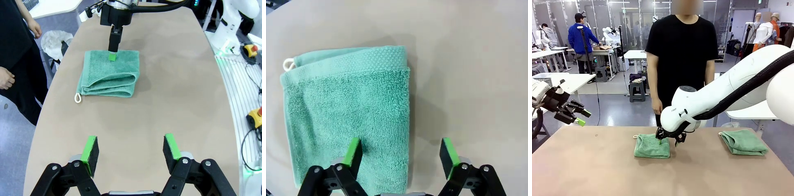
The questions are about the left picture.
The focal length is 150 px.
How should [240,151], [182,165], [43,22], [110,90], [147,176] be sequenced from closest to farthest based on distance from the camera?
1. [182,165]
2. [147,176]
3. [110,90]
4. [240,151]
5. [43,22]

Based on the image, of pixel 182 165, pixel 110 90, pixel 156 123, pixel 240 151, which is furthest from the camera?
pixel 240 151

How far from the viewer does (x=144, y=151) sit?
34.9 cm

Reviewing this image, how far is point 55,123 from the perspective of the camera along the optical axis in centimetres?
38.3

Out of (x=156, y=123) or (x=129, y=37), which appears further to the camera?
(x=129, y=37)

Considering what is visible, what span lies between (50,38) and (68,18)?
3.819ft

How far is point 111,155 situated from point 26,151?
1.329 metres

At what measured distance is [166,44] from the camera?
54.8 centimetres

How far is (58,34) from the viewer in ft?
4.016

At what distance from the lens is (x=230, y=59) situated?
0.719 m

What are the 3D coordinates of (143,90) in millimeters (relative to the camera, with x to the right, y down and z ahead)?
(37, -29, 437)

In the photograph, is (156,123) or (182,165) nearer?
(182,165)

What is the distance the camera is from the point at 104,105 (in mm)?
413

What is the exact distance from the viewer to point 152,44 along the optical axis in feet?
1.798

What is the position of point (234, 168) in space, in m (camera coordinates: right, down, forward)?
(0.291, 0.191, 0.311)

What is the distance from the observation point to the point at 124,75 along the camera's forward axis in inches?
17.20

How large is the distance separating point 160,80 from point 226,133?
265mm

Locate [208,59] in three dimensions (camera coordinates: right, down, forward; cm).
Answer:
(31.1, -16.6, 51.6)

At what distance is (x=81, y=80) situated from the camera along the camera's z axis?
1.499ft

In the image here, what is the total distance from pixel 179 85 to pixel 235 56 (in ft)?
1.958

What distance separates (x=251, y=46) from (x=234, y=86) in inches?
15.56

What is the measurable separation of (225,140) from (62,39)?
4.812 feet

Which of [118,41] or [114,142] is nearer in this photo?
[114,142]
